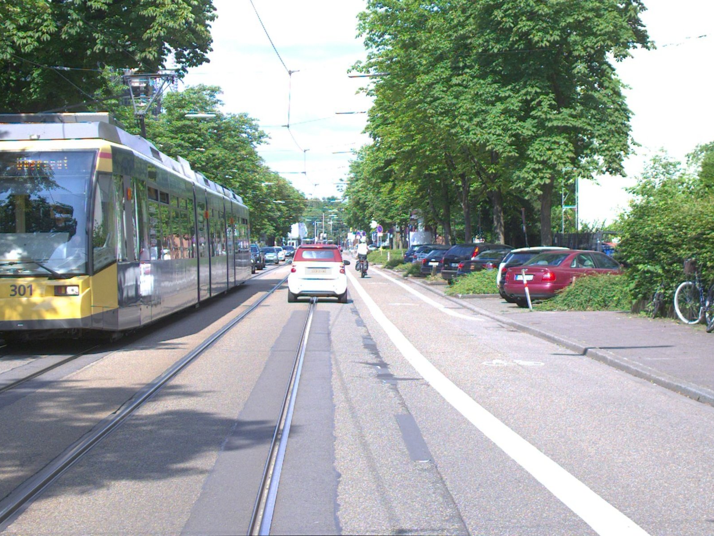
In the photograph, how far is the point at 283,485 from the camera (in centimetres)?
1000

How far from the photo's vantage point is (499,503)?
9048mm

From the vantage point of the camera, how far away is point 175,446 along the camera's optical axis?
1172cm

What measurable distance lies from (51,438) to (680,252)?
709 inches

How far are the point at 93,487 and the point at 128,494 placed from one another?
1.29 feet

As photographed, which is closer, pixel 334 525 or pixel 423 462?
pixel 334 525

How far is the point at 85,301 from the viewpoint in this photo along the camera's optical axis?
20.8 m

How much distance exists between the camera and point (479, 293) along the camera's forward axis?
4438 centimetres

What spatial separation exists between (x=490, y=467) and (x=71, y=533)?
3.40 meters

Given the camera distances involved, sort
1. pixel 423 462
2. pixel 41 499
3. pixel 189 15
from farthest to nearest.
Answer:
pixel 189 15
pixel 423 462
pixel 41 499

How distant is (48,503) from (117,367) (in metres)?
9.97

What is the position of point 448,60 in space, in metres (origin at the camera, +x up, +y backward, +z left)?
(6.86, -50.90, -3.04)

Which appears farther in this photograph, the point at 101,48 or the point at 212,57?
the point at 212,57

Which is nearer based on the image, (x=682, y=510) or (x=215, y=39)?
(x=682, y=510)

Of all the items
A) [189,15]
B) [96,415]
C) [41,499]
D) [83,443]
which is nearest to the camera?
[41,499]

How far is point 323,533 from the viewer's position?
8131 mm

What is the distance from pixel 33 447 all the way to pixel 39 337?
963 centimetres

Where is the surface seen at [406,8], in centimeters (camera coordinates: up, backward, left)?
(1008, -5981, -194)

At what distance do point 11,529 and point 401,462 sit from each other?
3265mm

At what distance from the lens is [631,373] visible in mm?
18848

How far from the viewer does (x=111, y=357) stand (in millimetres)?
21037

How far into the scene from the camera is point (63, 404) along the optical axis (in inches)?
575

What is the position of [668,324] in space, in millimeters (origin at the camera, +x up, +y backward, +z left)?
(-983, -27210, -5525)
